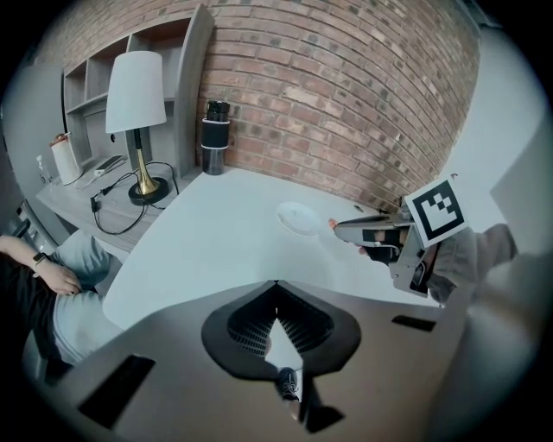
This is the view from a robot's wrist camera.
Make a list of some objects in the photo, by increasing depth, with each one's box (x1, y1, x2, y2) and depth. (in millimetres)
1. black water bottle: [201, 101, 230, 175]; 331 mm
2. white plate: [276, 202, 321, 238]; 387 mm

